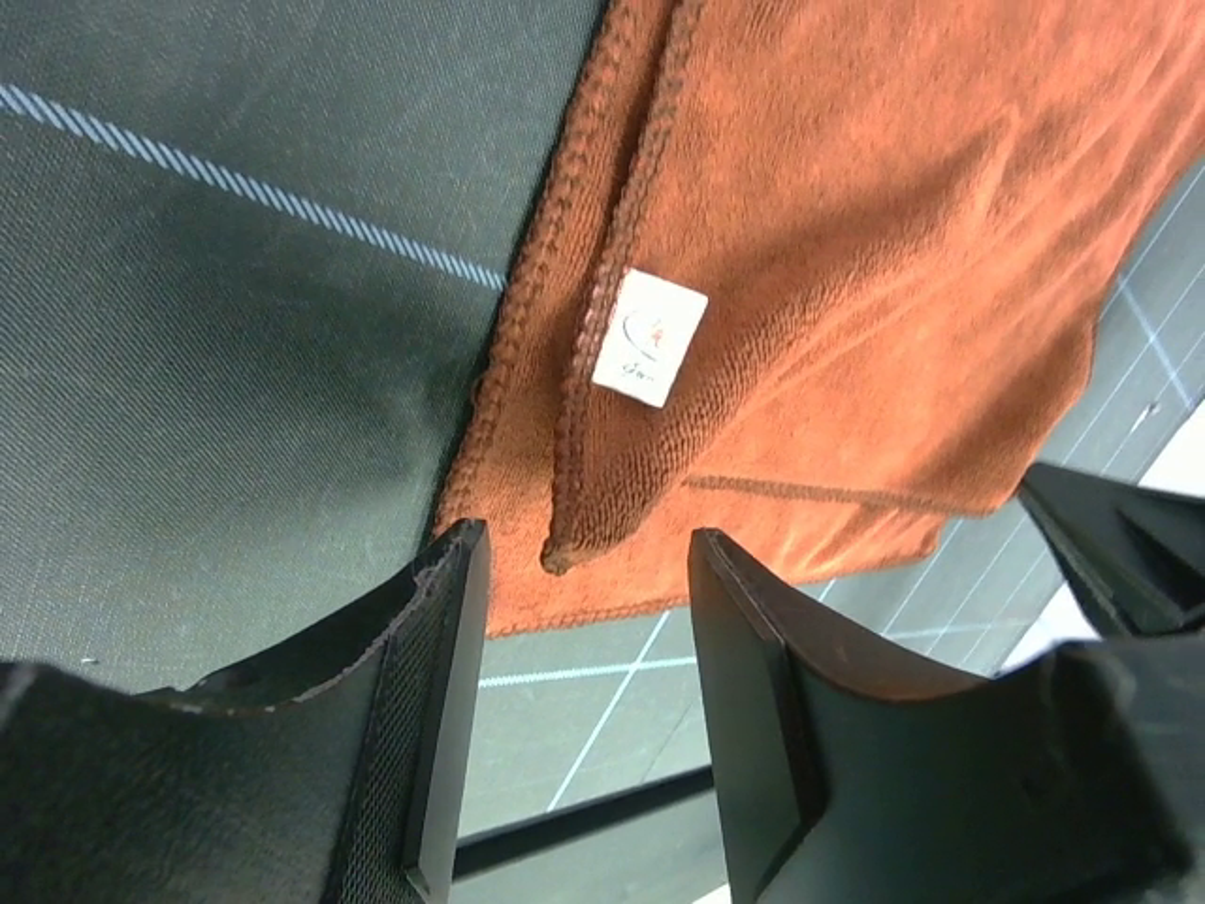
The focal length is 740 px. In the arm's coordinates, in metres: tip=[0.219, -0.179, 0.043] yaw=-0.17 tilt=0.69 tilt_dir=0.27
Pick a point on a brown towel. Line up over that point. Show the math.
Brown towel: at (900, 189)
Spot straight below the gripper: (587, 546)
Gap right in the image ≈ 0.116 m
Gap up in the image ≈ 0.048 m
Image right, in the arm's axes = (cos(yaw), sin(yaw)) = (cos(-0.17), sin(-0.17)) = (0.986, -0.169)
Image up, in the arm's axes = (-sin(yaw), cos(yaw)) = (0.169, 0.986)
Move = gap right × image right + gap up × image up = 0.116 × (0.986, -0.169) + 0.048 × (0.169, 0.986) = (0.122, 0.028) m
Target = tip + move = (0.219, -0.179) + (0.122, 0.028) = (0.341, -0.151) m
Length of the move = √(0.122² + 0.028²) = 0.125 m
Already lined up (within 0.02 m)? 0.125 ≥ 0.02, so no
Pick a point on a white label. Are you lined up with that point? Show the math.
White label: at (654, 321)
Spot straight below the gripper: (587, 546)
Gap right in the image ≈ 0.028 m
Gap up in the image ≈ 0.036 m
Image right, in the arm's axes = (cos(yaw), sin(yaw)) = (cos(-0.17), sin(-0.17)) = (0.986, -0.169)
Image up, in the arm's axes = (-sin(yaw), cos(yaw)) = (0.169, 0.986)
Move = gap right × image right + gap up × image up = 0.028 × (0.986, -0.169) + 0.036 × (0.169, 0.986) = (0.034, 0.031) m
Target = tip + move = (0.219, -0.179) + (0.034, 0.031) = (0.253, -0.148) m
Length of the move = √(0.034² + 0.031²) = 0.046 m
Lined up (within 0.02 m)? 0.046 ≥ 0.02, so no
